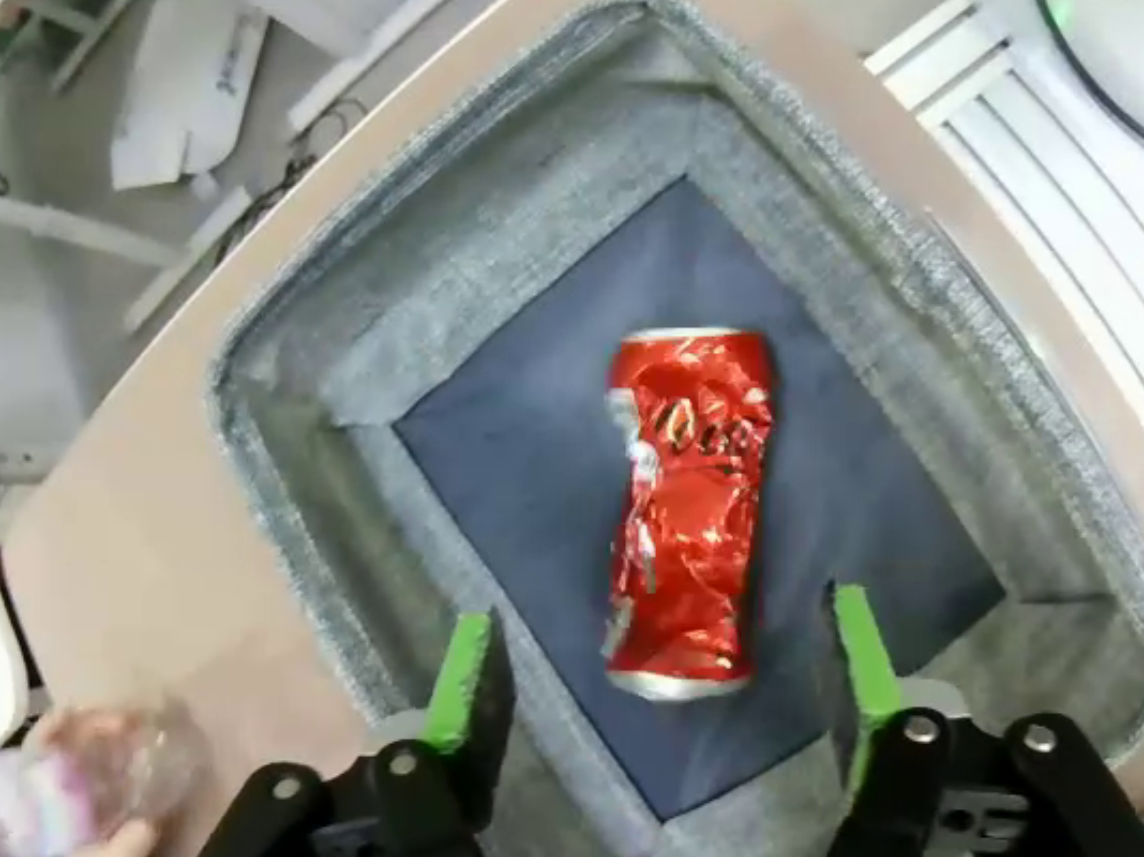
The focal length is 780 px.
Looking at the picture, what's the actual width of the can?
~4.6 centimetres
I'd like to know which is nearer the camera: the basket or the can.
the can
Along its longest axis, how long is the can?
~11.9 centimetres
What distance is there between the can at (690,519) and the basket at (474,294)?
~13.0 centimetres
